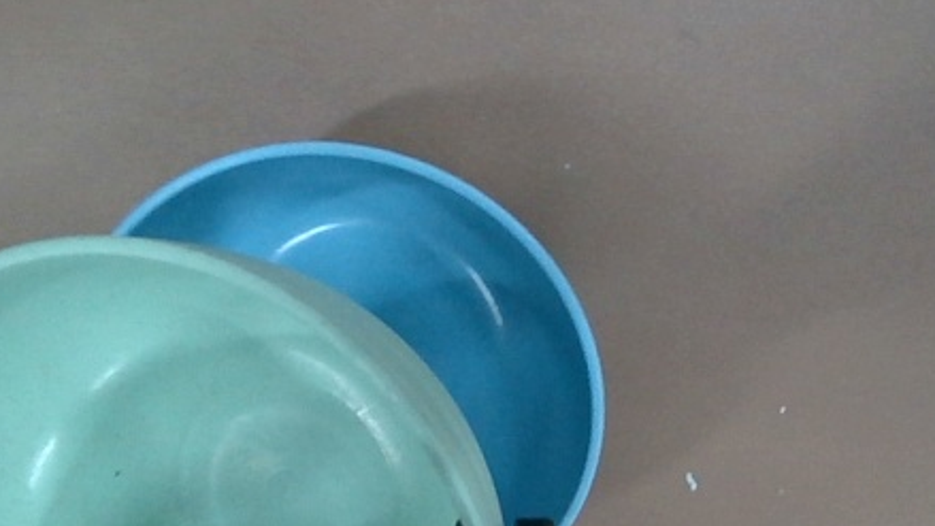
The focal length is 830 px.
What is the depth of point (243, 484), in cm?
20.0
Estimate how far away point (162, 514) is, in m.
0.195
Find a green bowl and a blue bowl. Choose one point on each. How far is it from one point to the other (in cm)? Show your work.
Green bowl: pixel (158, 452), depth ≈ 19.2 cm
Blue bowl: pixel (371, 222), depth ≈ 23.2 cm
Difference in the image plane ≈ 6.9 cm
Depth difference = 23.2 - 19.2 = 4.0 cm
Total distance = sqrt(difference in the image plane^2 + depth difference^2) = sqrt(6.9^2 + 4.0^2) = 8.0 cm
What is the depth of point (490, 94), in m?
0.233
